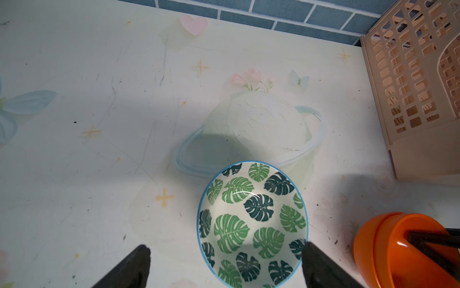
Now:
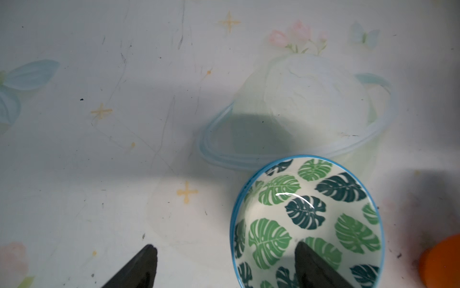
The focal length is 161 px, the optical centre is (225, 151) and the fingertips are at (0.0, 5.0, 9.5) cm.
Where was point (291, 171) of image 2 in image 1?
[244, 174]
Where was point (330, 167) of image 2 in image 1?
[268, 169]
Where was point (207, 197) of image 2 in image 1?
[182, 201]
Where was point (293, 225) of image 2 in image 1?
[250, 218]
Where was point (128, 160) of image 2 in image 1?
[113, 172]
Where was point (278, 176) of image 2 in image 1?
[234, 177]
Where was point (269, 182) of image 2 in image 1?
[229, 183]
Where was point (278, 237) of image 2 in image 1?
[239, 228]
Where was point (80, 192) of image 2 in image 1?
[67, 201]
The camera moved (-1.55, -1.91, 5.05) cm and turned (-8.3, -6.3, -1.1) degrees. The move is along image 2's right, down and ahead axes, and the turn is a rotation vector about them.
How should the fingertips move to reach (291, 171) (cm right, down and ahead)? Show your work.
In image 1: (244, 174)
Lens distortion: small
Corrected for the turn = (244, 174) rotated by (8.3, 6.3, 1.1) degrees = (262, 151)
Shift in x = 262 - 291 = -29 px
Pixels from centre = 262 - 225 = 37 px
Depth = (focal length * move right - pixels from centre * move ahead) / shift = (161 * (-1.55) - 37 * 5.05) / (-29) = (-249.55 - 186.85) / (-29) = -436.4 / (-29) = 15.0 cm
Right of the camera = (x - centre x) * depth / focal length = (291 - 225) * 15.0 / 161 = 6.1 cm
Down from the camera = (y - centre y) * depth / focal length = (171 - 151) * 15.0 / 161 = 1.9 cm
From the fingertips = (right, down, depth) - fingertips = (6.1, 1.9, 15.0) - (0.0, 5.0, 9.5) = (6.1, -3.1, 5.5) cm
Between the fingers? no
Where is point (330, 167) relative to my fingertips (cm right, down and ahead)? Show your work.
In image 1: (268, 169)
Lens distortion: small
Corrected for the turn = (268, 169) rotated by (8.3, 6.3, 1.1) degrees = (287, 147)
Shift in x = 287 - 330 = -43 px
Pixels from centre = 287 - 225 = 62 px
Depth = (focal length * move right - pixels from centre * move ahead) / shift = (161 * (-1.55) - 62 * 5.05) / (-43) = (-249.55 - 313.1) / (-43) = -562.65 / (-43) = 13.1 cm
Right of the camera = (x - centre x) * depth / focal length = (330 - 225) * 13.1 / 161 = 8.5 cm
Down from the camera = (y - centre y) * depth / focal length = (167 - 151) * 13.1 / 161 = 1.3 cm
From the fingertips = (right, down, depth) - fingertips = (8.5, 1.3, 13.1) - (0.0, 5.0, 9.5) = (8.5, -3.7, 3.6) cm
Between the fingers? no
